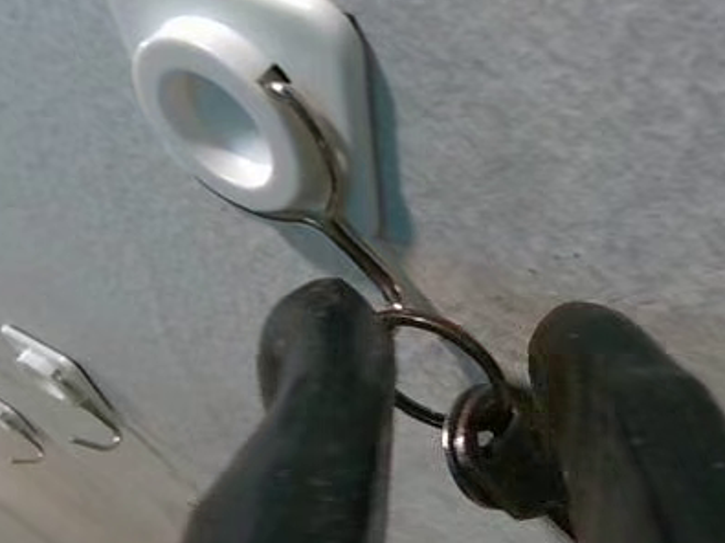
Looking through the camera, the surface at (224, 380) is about 25.8 cm away.
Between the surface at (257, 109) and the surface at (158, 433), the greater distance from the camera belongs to the surface at (158, 433).
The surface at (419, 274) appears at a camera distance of 14.2 cm.
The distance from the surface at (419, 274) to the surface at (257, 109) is 4.4 cm.
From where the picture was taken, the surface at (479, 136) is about 10.9 cm away.
